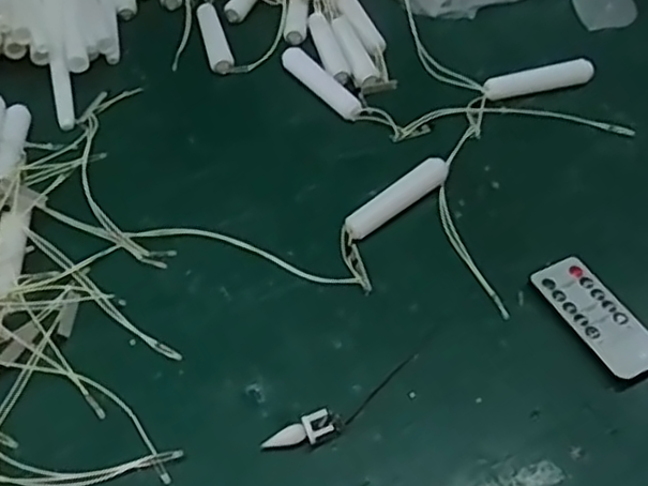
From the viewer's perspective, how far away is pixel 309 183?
1.713 feet

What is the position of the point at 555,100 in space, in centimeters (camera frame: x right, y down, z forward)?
(19.0, -11.8, 59.4)

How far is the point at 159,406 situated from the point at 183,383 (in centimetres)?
1.9

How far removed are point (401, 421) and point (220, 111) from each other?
0.958 ft

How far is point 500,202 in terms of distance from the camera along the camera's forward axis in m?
0.519

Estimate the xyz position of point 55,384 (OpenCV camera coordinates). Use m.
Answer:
(-0.156, 0.082, 0.408)

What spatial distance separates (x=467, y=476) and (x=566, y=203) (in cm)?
22.9

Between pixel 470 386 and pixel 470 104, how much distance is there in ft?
0.837

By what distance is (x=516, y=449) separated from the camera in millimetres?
398

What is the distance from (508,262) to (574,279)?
42mm

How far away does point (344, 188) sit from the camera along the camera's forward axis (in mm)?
518

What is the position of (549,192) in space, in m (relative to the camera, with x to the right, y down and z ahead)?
(0.166, -0.038, 0.533)

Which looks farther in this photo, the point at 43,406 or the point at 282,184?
the point at 282,184

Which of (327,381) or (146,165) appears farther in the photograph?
(146,165)

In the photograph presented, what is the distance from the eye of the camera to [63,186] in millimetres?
496

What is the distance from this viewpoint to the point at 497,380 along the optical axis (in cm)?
42.4

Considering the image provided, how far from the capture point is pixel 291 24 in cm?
63.6

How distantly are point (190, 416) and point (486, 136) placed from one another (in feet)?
1.028

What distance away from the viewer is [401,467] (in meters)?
0.391

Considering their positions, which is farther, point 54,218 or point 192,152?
point 192,152

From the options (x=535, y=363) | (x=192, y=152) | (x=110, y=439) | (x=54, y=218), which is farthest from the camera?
(x=192, y=152)

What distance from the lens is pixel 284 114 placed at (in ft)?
1.877

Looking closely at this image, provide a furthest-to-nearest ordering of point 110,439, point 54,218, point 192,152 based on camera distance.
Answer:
point 192,152, point 54,218, point 110,439
